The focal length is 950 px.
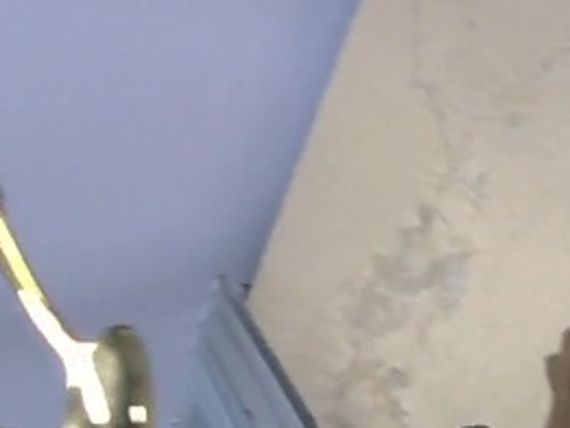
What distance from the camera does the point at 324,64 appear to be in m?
0.77

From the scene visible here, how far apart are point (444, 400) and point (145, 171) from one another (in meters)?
0.33

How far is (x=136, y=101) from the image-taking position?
728mm

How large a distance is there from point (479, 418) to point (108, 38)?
15.18 inches

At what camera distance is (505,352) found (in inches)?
19.28

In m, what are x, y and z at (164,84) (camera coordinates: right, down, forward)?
(-0.091, -0.095, 0.730)

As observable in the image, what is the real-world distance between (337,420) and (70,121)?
11.77 inches

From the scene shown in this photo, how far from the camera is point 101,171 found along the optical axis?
743mm

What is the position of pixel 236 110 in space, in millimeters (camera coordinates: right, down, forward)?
(-39, -78, 758)

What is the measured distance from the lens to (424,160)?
593 millimetres

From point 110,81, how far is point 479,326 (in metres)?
0.35

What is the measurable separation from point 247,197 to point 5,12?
0.24 meters

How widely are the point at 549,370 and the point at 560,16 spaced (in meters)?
0.19

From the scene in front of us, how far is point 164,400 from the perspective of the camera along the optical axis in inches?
33.67

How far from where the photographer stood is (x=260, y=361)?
2.378 ft

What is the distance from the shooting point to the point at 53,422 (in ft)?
2.70

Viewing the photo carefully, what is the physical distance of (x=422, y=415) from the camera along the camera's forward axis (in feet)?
1.77

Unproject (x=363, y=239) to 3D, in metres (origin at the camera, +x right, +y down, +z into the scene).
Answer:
(0.051, 0.018, 0.638)
